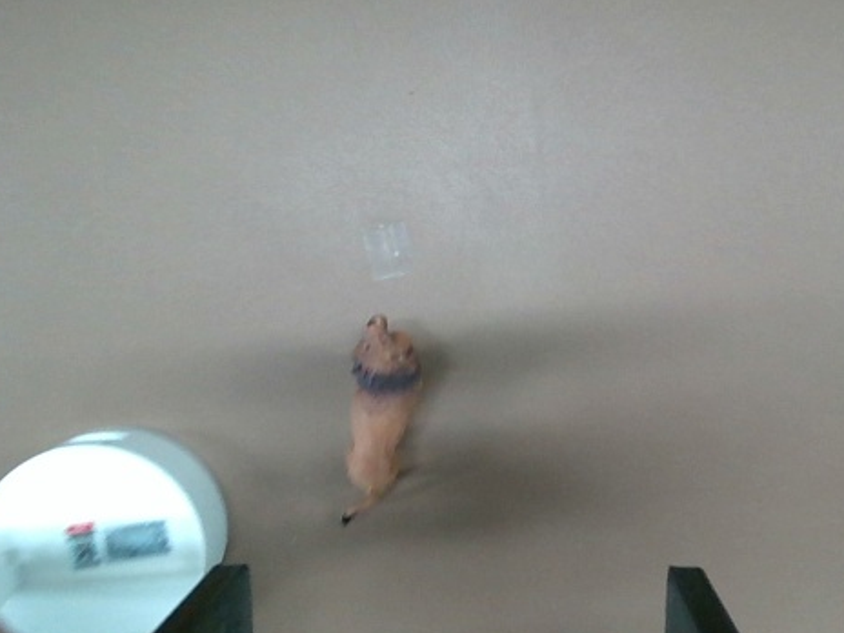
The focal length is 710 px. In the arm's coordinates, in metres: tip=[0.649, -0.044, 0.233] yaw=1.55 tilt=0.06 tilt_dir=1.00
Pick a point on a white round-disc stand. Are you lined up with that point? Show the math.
White round-disc stand: pixel (97, 544)
Spot straight below the gripper: (464, 374)
Offset right in the picture ≈ -0.199 m
Offset up in the picture ≈ -0.080 m
Picture right, in the arm's axes = (cos(yaw), sin(yaw)) = (cos(1.55), sin(1.55)) = (0.021, 1.000)
Picture up, in the arm's axes = (-sin(yaw), cos(yaw)) = (-1.000, 0.021)
Move = offset right × picture right + offset up × picture up = -0.199 × (0.021, 1.000) + (-0.080) × (-1.000, 0.021) = (0.076, -0.201) m
Goal = tip + move = (0.649, -0.044) + (0.076, -0.201) = (0.725, -0.245) m
Length of the move = √(0.076² + (-0.201)²) = 0.215 m
Lined up (within 0.02 m)? 0.215 ≥ 0.02, so no
